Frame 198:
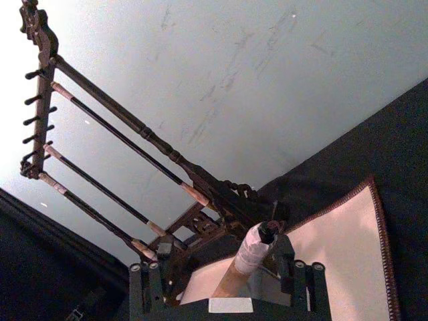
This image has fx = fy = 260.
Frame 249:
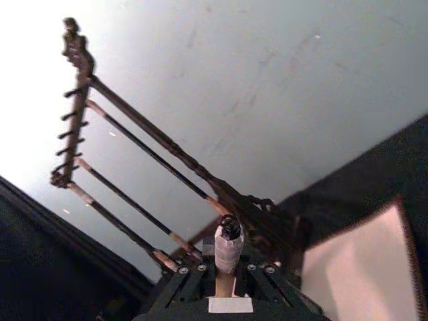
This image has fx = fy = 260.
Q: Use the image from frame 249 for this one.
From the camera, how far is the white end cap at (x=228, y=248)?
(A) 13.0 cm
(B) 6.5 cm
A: A
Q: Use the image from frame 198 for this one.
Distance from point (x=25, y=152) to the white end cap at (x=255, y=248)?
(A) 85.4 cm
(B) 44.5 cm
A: A
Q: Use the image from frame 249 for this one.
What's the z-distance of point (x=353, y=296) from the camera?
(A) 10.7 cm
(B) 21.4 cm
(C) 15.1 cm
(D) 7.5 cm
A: B
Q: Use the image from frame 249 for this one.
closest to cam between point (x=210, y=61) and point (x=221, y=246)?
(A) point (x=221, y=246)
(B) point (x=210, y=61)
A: A
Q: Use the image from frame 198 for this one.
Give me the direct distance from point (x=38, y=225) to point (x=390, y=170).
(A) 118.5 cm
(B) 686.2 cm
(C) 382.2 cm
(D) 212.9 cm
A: A
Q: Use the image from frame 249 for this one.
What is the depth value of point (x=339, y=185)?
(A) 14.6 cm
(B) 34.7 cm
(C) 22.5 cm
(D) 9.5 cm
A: B
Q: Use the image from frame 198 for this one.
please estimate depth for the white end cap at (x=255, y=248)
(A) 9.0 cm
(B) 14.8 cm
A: B
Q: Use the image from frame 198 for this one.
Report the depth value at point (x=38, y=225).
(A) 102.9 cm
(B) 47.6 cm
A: A
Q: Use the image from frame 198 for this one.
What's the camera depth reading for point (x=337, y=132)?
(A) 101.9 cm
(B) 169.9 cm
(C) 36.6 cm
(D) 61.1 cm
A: C
